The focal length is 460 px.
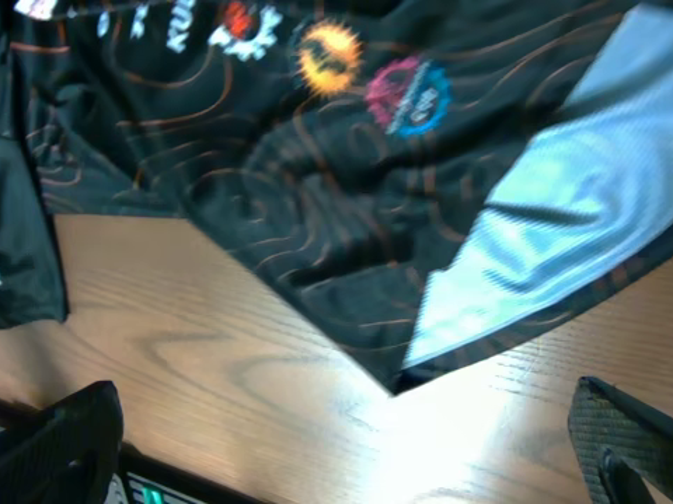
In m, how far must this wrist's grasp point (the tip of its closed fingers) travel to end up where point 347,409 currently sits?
0.281

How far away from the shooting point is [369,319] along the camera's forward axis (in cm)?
31.4

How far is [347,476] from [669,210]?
12.52 inches

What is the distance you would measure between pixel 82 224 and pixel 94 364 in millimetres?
166

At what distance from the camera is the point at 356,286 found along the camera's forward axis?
306mm

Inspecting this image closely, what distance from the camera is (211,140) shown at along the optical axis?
0.302m

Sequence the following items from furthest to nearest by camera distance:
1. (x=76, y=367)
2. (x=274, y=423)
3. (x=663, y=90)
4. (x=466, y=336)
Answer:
1. (x=76, y=367)
2. (x=274, y=423)
3. (x=466, y=336)
4. (x=663, y=90)

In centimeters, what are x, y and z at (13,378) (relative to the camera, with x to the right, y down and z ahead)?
(-39.0, 15.3, 54.9)

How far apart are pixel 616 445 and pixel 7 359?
0.634m

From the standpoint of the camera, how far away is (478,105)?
0.233 meters

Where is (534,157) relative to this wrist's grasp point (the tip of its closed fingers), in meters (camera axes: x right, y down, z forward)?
(0.102, -0.083, 0.138)

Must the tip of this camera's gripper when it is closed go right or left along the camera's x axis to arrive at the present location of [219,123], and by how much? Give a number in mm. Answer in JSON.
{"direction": "left", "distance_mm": 77}

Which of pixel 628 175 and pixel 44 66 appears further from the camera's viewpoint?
pixel 44 66

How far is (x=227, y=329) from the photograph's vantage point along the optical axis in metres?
0.374

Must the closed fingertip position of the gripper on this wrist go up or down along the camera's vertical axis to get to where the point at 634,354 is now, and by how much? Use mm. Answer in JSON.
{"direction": "down", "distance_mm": 25}

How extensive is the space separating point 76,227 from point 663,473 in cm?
42.8

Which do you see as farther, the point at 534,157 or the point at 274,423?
the point at 274,423

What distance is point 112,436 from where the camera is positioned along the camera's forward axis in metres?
0.094

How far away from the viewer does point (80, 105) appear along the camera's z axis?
12.99 inches

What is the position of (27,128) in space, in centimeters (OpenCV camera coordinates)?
(-24.6, -9.9, 36.2)

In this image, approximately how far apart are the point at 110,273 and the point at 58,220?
0.211 feet

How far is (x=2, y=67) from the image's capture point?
0.343m

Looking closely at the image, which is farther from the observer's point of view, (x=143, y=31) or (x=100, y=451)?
(x=143, y=31)

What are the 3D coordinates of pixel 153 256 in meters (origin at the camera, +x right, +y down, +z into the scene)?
(-0.149, 0.004, 0.371)

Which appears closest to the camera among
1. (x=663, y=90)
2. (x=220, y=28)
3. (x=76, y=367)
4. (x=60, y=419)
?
(x=60, y=419)

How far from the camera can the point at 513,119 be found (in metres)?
0.229

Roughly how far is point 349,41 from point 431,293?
0.156m
